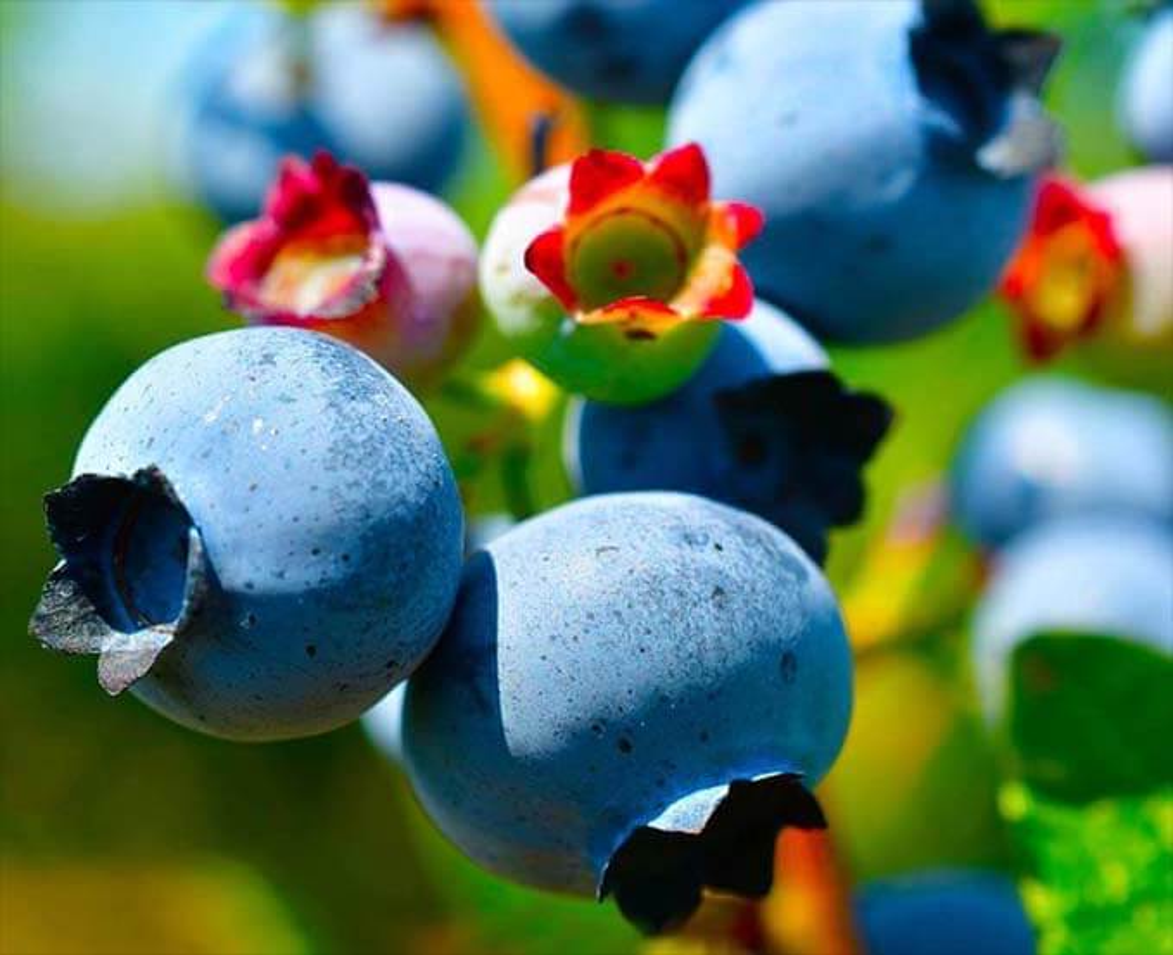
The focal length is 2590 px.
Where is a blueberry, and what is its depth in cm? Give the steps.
Pixel: (631, 702)
Edge pixels: (427, 809), (831, 594)
Apparent size = √((831 - 427)² + (809 - 594)²) = 458 px
Actual size ≈ 1.5 cm
Depth = focal length · actual size / apparent size = 2590 · 1.5 / 458 = 8.5 cm
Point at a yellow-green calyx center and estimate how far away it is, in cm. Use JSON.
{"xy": [626, 259], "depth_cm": 9.1}
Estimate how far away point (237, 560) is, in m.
0.08
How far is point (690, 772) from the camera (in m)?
0.08
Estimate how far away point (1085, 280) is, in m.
0.11
